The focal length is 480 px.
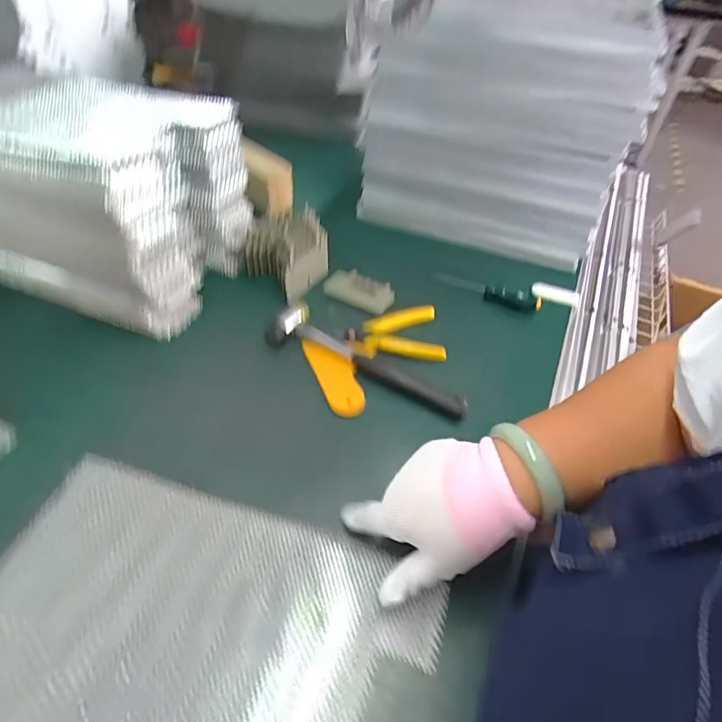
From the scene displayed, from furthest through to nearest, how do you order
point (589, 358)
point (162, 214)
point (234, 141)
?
point (589, 358), point (234, 141), point (162, 214)

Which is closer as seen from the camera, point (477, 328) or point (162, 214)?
point (162, 214)

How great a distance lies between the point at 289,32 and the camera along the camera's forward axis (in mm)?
871

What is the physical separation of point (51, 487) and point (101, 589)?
8.99 inches

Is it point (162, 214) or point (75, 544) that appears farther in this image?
point (162, 214)

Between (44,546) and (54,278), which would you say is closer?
(44,546)

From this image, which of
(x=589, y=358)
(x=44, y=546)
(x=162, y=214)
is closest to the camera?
(x=44, y=546)

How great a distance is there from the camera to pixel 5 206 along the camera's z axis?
1.634ft

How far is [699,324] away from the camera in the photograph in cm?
28.6

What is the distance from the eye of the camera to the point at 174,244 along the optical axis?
514 millimetres

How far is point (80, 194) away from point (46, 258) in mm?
133

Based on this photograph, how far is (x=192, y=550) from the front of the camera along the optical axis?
37.5 centimetres

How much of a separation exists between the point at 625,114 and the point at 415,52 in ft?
0.83

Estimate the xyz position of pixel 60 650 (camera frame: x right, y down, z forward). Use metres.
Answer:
(-0.205, 0.198, 0.325)

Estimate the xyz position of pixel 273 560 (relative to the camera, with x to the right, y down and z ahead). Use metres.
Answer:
(-0.067, 0.154, 0.368)

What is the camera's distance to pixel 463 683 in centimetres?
32.4

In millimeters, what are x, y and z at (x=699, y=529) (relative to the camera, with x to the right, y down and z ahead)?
(136, 68, 191)

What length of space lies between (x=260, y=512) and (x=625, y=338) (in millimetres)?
720

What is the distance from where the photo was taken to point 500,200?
2.114ft

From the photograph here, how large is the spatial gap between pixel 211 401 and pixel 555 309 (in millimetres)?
437

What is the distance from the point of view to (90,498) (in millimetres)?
398

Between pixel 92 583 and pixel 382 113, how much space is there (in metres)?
0.60

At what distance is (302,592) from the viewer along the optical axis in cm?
35.7
